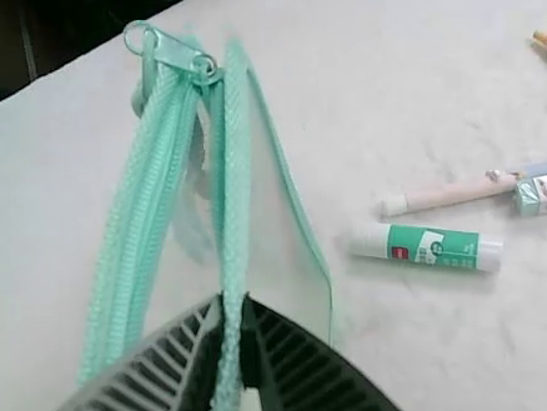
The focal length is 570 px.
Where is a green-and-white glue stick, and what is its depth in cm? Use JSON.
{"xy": [465, 250], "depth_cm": 29.1}
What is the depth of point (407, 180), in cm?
32.8
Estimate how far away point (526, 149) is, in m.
0.318
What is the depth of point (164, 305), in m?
0.356
